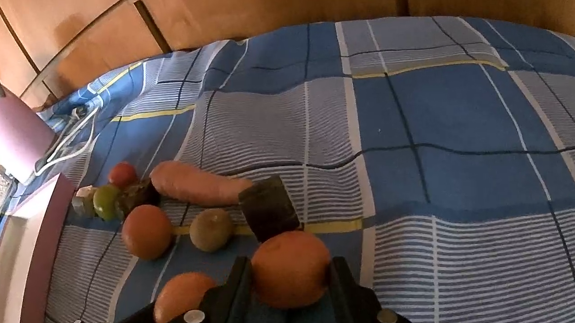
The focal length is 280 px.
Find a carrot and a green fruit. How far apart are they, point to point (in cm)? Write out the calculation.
Carrot: pixel (179, 180), depth ≈ 19.6 cm
Green fruit: pixel (104, 198), depth ≈ 20.9 cm
Gap in the image plane ≈ 8.5 cm
Depth gap = 20.9 − 19.6 = 1.3 cm
Total distance = √(gap in the image plane² + depth gap²) = √(8.5² + 1.3²) = 8.6 cm
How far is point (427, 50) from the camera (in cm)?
23.4
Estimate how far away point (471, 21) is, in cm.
25.3
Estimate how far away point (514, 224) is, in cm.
11.9
